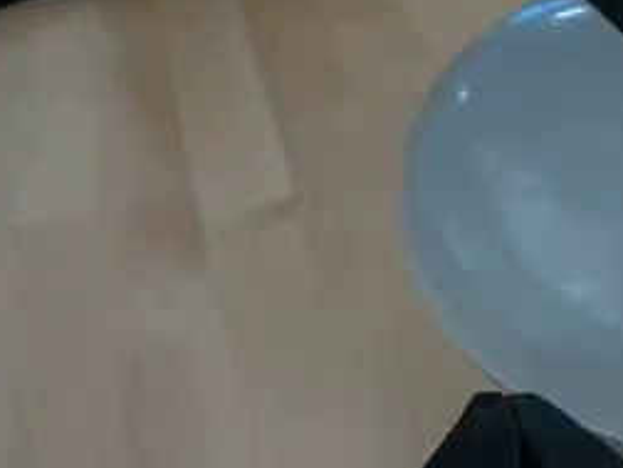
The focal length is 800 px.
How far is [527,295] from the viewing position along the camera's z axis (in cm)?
12.5

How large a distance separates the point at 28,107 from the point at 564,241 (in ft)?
1.237

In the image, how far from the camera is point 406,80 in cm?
39.3

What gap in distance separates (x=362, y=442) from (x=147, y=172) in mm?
180

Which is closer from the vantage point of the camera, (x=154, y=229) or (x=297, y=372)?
(x=297, y=372)

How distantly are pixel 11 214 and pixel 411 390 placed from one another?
21.6 cm

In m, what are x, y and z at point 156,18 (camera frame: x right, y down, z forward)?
(-0.083, -0.119, 0.472)

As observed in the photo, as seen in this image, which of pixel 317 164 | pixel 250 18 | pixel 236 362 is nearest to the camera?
pixel 236 362

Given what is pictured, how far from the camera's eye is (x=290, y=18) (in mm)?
445

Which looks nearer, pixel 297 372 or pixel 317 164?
pixel 297 372

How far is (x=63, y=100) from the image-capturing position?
445mm

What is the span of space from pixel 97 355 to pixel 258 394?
7.3cm

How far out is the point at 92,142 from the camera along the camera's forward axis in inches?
16.45

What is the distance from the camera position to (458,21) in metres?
0.412

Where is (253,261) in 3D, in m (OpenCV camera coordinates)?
(-0.023, 0.012, 0.344)

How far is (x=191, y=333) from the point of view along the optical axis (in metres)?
0.329

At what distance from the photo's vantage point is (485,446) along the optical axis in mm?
83

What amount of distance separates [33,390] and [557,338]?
25.9cm

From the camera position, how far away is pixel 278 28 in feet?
1.453

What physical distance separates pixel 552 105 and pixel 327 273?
0.669ft

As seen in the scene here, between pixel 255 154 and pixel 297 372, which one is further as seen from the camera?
pixel 255 154

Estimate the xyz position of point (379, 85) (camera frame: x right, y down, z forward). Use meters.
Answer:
(0.034, -0.072, 0.396)

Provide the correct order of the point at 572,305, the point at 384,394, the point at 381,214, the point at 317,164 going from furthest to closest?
the point at 317,164 → the point at 381,214 → the point at 384,394 → the point at 572,305
